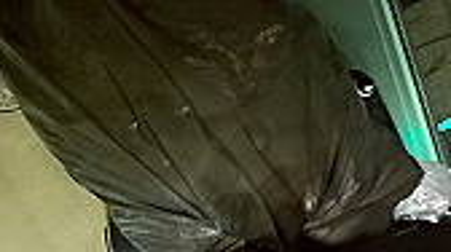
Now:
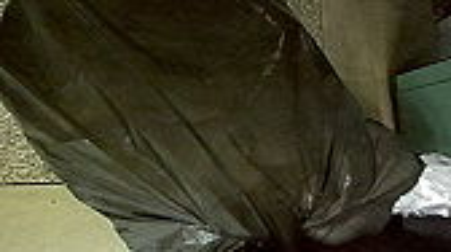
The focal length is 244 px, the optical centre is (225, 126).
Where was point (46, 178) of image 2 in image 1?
out of view
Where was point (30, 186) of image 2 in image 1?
out of view
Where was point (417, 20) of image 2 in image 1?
out of view
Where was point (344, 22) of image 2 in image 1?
out of view
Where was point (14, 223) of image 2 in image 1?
out of view
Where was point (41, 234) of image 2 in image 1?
out of view
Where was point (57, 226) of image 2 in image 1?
out of view
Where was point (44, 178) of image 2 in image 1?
out of view
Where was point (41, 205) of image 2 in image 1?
out of view
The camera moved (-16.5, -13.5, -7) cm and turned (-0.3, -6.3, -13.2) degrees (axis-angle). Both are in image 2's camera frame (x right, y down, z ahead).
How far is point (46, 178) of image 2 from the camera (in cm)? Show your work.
In image 1: out of view, so can't triangulate
Depth ≈ 64.1 cm
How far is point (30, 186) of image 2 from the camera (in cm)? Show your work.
In image 1: out of view, so can't triangulate
Depth ≈ 63.4 cm
